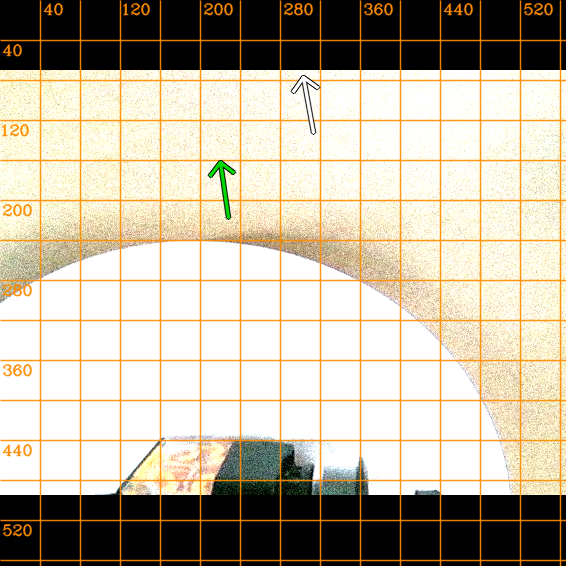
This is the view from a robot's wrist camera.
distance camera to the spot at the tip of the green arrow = 15 centimeters.
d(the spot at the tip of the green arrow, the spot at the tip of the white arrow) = 3 centimeters.
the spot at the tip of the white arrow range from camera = 14 centimeters.
